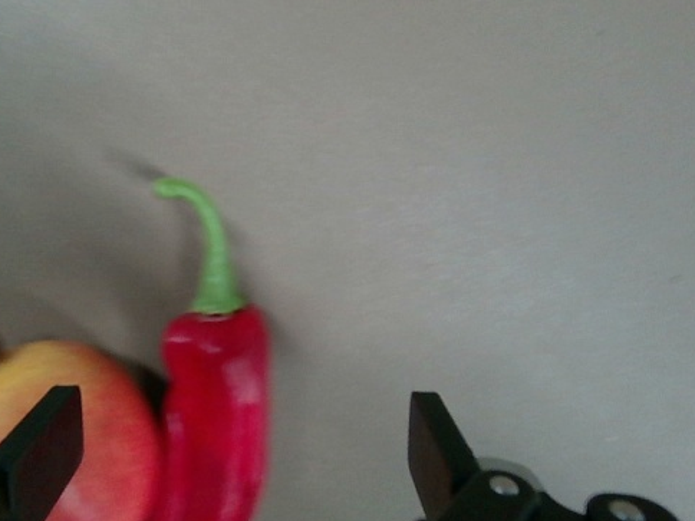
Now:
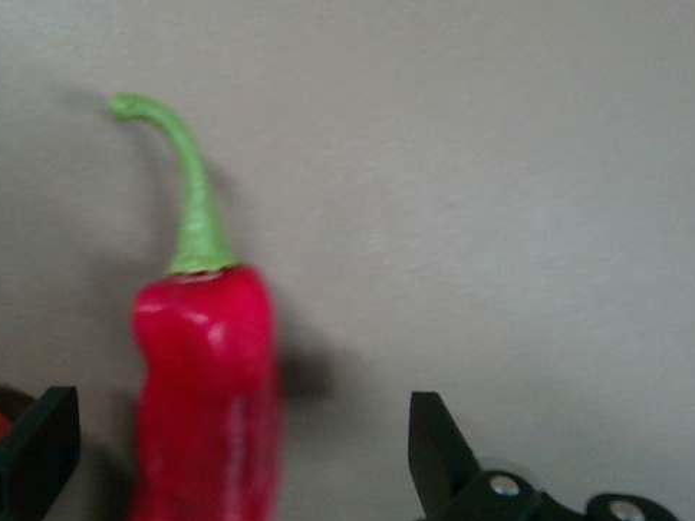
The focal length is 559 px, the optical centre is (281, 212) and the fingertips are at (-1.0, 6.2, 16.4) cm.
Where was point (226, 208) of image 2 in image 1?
[238, 253]
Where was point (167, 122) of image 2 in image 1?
[198, 200]
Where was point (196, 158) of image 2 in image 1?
[218, 227]
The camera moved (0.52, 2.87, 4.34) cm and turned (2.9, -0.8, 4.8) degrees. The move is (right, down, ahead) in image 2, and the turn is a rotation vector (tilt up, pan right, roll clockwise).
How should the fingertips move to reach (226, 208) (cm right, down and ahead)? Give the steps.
Match in image 1: (238, 253)
Lens distortion: small
Corrected for the turn = (238, 253) rotated by (-2.9, 0.8, -4.8) degrees = (250, 285)
Disparity in y = 285 - 208 = 77 px
Pixels from centre = 285 - 212 = 73 px
Depth = (focal length * move down - pixels from centre * move ahead) / disparity = (559 * 2.87 - 73 * 4.34) / 77 = (1604.33 - 316.82) / 77 = 1287.51 / 77 = 16.7 cm
Right of the camera = (x - centre x) * depth / focal length = (226 - 281) * 16.7 / 559 = -1.6 cm
Down from the camera = (y - centre y) * depth / focal length = (208 - 212) * 16.7 / 559 = -0.1 cm
Offset = (right, down, depth) - fingertips = (-1.6, -0.1, 16.7) - (-1.0, 6.2, 16.4) = (-0.6, -6.3, 0.3) cm
Would the fingertips close on that exact spot? no
